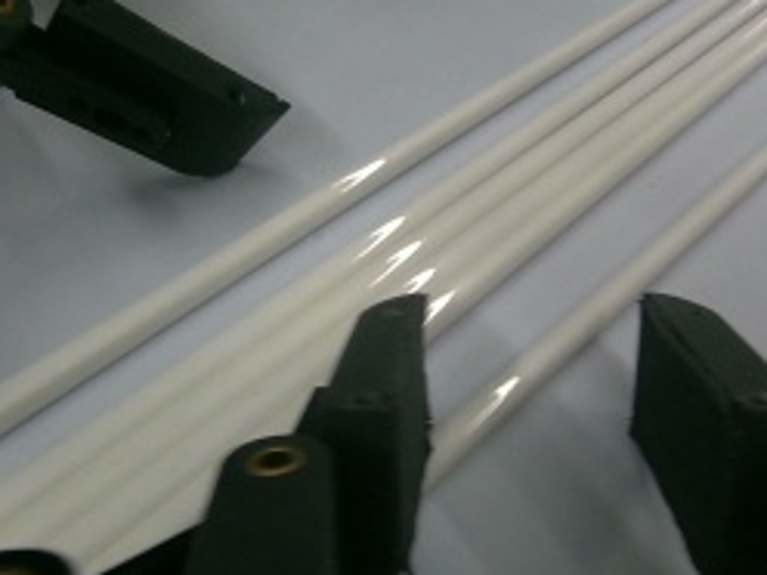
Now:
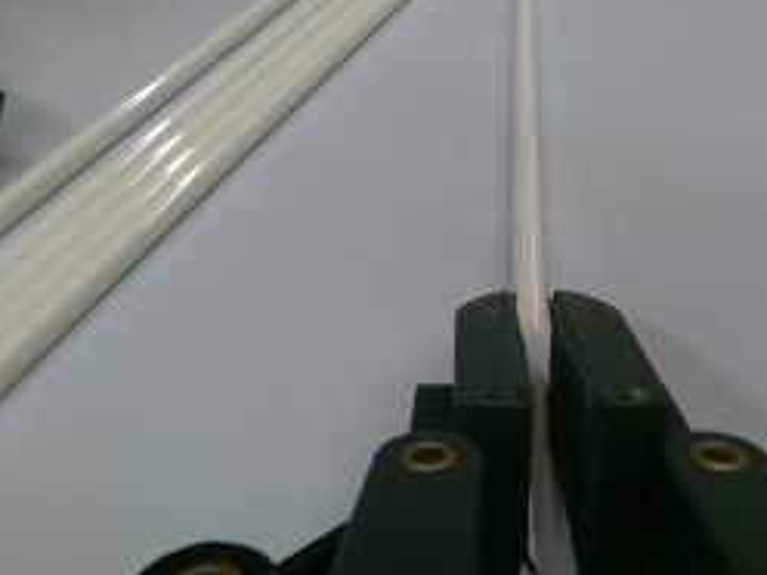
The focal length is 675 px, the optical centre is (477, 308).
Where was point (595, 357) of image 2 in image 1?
on the gripper
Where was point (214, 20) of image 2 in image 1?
[508, 46]
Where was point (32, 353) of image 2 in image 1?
hidden
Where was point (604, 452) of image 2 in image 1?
on the gripper
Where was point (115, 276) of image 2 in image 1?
hidden
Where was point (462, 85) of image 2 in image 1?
out of view
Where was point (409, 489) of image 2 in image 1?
on the gripper
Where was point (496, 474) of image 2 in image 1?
on the gripper
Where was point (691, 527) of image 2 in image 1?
on the gripper
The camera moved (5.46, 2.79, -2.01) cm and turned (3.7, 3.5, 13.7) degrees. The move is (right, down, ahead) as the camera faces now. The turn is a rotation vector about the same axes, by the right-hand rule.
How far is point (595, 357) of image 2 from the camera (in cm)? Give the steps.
Same point in image 1: it moves with the camera, so can't triangulate
Depth by eye ~ 8.2 cm
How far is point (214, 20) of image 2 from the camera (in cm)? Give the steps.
Same point in image 1: (508, 46)
Lens distortion: small
With the camera's turn undone = (508, 46) rotated by (-3.7, -3.5, -13.7) degrees = (410, 99)
Disparity in x = 410 - 214 = 196 px
Pixels from centre = 410 - 477 = -67 px
Depth = (focal length * move right - pixels from centre * move ahead) / disparity = (675 * 5.46 - (-67) * (-2.01)) / 196 = (3685.5 - 134.67) / 196 = 3550.83 / 196 = 18.1 cm
